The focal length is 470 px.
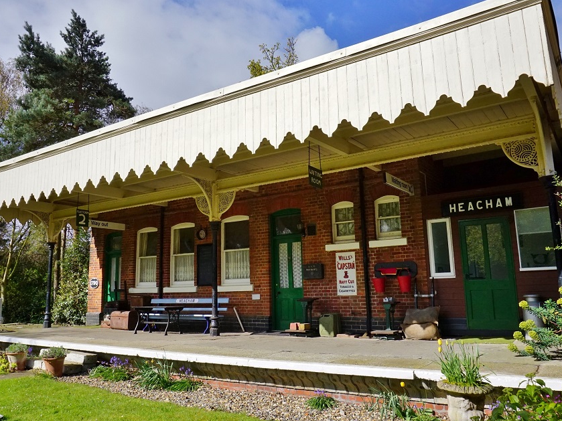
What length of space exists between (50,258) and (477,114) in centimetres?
1125

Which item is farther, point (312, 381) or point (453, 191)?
point (453, 191)

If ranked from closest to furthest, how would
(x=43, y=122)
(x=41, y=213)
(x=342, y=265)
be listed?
1. (x=342, y=265)
2. (x=41, y=213)
3. (x=43, y=122)

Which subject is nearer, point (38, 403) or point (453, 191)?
point (38, 403)

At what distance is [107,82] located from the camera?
76.7 feet

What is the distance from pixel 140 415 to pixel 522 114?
6715mm

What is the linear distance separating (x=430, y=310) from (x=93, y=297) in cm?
1072

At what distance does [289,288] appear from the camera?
11055 mm

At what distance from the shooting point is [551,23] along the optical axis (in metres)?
5.44

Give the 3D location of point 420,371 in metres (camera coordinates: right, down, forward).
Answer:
(1.42, 1.64, 4.84)

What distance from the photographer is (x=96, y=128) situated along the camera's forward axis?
22117 millimetres

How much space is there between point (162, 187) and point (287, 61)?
13599 millimetres

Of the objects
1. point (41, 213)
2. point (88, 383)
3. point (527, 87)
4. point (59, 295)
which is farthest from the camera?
point (59, 295)

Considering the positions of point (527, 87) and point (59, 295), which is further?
point (59, 295)

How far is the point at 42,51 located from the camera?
2160 cm

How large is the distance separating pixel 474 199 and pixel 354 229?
8.10 ft

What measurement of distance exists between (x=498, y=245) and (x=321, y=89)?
4821mm

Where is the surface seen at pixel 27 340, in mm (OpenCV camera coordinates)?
(-5108, 2614, 9399)

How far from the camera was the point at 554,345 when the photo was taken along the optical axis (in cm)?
543

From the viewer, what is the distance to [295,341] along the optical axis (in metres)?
8.70

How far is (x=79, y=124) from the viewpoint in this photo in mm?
21696

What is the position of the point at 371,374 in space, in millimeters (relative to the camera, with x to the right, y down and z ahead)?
(973, 1767, 5115)

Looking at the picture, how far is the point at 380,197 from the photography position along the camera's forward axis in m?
9.93
